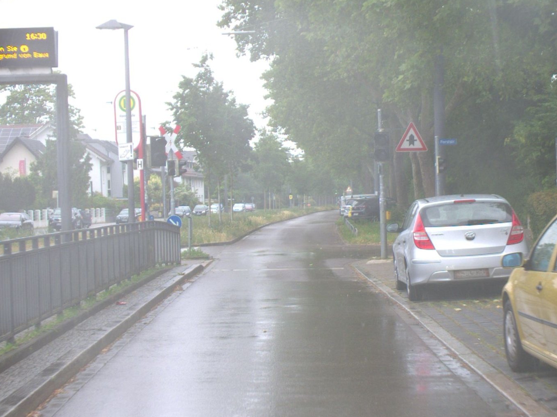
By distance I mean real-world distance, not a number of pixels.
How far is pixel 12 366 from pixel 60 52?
6032 mm

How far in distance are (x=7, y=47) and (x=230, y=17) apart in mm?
33054

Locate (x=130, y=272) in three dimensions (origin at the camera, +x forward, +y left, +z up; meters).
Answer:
(20.92, 2.22, -0.96)

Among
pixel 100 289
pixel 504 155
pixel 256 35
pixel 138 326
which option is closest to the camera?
pixel 138 326

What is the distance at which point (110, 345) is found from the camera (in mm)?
14128

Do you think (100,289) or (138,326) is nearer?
(138,326)

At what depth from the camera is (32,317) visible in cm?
1304

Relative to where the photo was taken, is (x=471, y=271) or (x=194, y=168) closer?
(x=471, y=271)

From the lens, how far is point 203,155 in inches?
1953

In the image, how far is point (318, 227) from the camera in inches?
1378

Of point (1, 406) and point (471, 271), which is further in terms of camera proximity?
point (471, 271)

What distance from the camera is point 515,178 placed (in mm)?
61303

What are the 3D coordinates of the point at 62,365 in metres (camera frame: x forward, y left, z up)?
(12.30, 1.90, -1.37)

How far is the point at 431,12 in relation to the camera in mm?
26567

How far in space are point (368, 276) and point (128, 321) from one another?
12.8m

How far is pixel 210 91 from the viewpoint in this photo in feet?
182

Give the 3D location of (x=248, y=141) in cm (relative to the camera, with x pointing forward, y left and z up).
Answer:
(6112, 131, 293)

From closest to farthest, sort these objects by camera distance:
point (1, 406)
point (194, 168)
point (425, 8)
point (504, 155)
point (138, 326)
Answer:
point (1, 406) < point (138, 326) < point (425, 8) < point (194, 168) < point (504, 155)

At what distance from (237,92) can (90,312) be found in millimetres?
40258

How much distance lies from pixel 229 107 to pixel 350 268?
25.1m

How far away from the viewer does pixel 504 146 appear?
59.6 meters

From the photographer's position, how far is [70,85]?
16.7m

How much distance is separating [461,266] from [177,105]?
3113 centimetres
